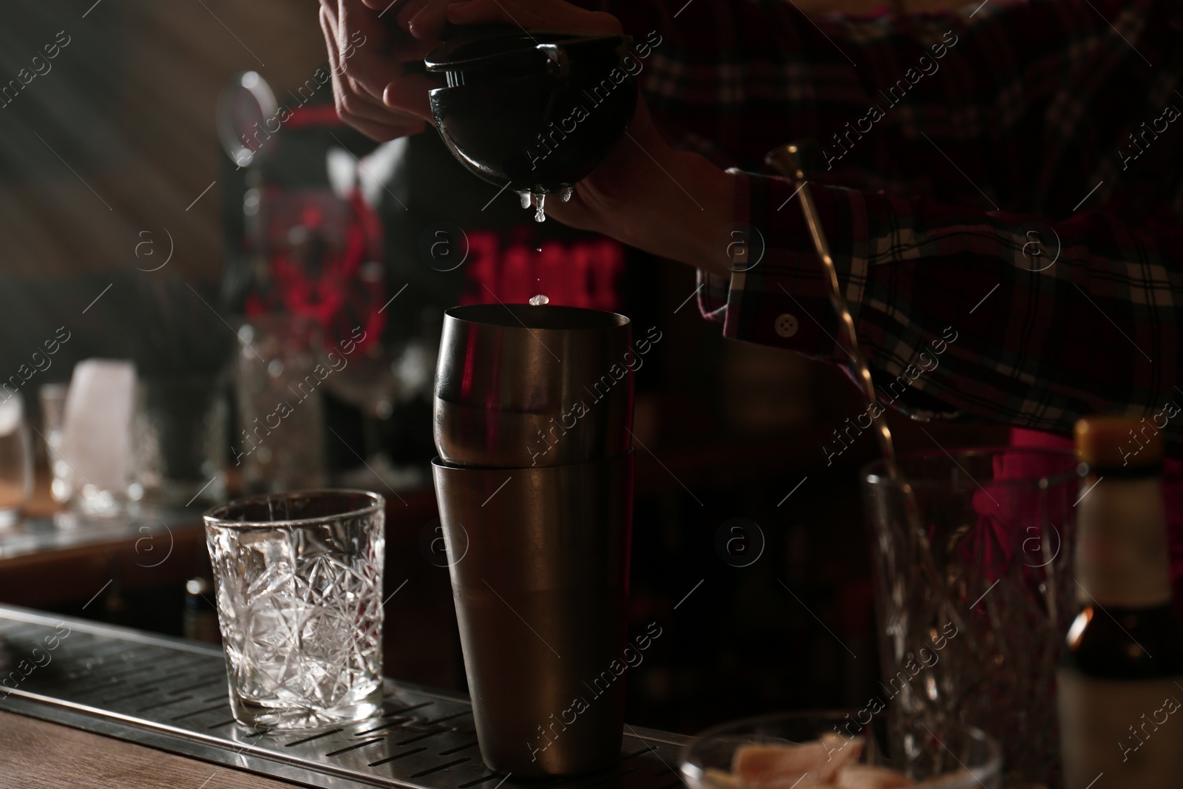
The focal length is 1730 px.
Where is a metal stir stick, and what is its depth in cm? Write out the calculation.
Location: (800, 173)
Endpoints: (790, 144), (952, 620)
Apparent size = √((952 - 790)² + (620 - 144)²) = 503 px
Physical size ≈ 20.2 cm
Depth = focal length · physical size / apparent size = 1730 · 20.2 / 503 = 69.5 cm
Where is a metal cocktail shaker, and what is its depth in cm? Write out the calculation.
Location: (540, 528)
Endpoints: (529, 307), (550, 773)
Apparent size = √((550 - 529)² + (773 - 307)²) = 466 px
Physical size ≈ 20.1 cm
Depth = focal length · physical size / apparent size = 1730 · 20.1 / 466 = 74.6 cm
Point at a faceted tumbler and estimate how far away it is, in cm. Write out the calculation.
Location: (299, 605)
Endpoints: (297, 492), (304, 727)
Apparent size = √((304 - 297)² + (727 - 492)²) = 235 px
Physical size ≈ 11.1 cm
Depth = focal length · physical size / apparent size = 1730 · 11.1 / 235 = 81.7 cm
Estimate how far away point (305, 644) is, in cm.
81.7
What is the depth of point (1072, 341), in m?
0.871
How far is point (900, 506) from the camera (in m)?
0.643
